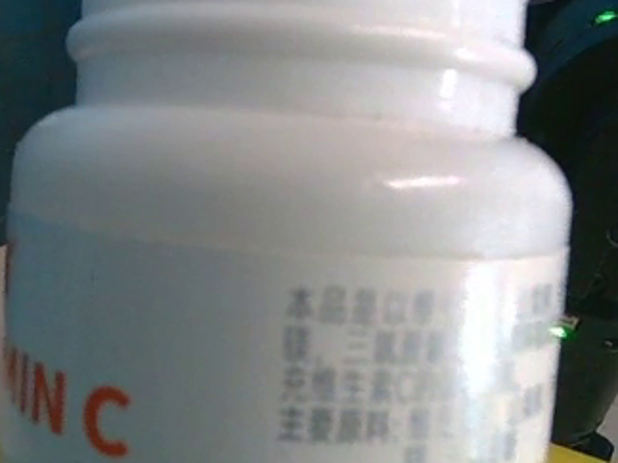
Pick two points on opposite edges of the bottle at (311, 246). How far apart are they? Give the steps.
Physical size ≈ 4.1 cm
Opposite edges: (11, 230), (565, 261)
Size in the image = √((565 - 11)² + (261 - 230)²) = 555 px
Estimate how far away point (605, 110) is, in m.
0.168
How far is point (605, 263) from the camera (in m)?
0.181
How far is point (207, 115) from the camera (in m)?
0.049
